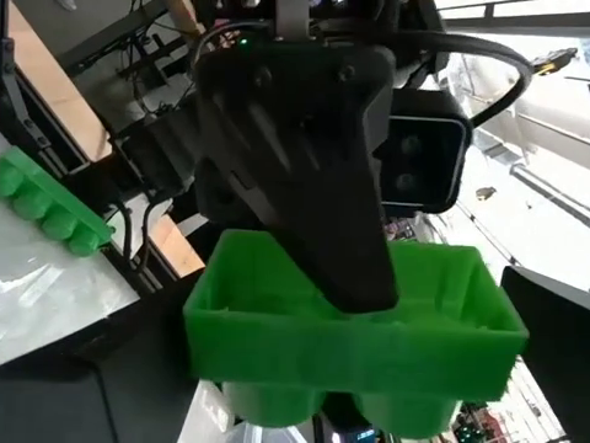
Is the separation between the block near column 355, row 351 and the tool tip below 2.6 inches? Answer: yes
